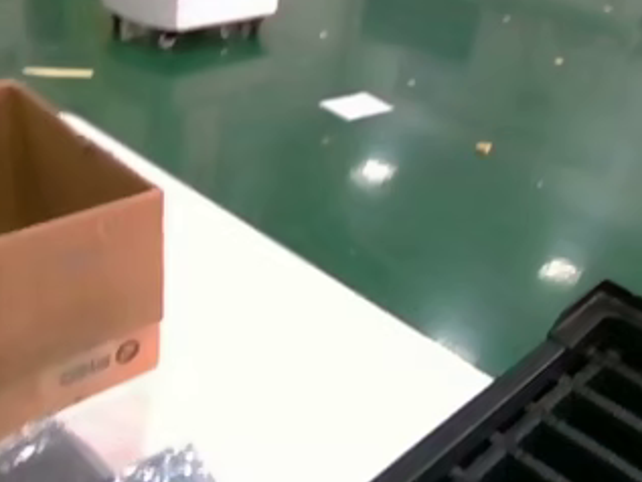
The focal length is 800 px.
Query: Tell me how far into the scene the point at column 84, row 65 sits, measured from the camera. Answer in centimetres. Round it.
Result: Around 310 cm
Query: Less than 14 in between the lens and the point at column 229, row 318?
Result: Nope
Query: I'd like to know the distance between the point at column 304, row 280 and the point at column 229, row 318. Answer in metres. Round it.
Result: Around 0.09 m
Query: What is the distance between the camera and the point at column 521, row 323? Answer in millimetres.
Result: Around 1999 mm
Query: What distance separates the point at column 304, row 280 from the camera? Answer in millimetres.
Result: Around 792 mm
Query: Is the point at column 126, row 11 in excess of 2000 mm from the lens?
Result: Yep
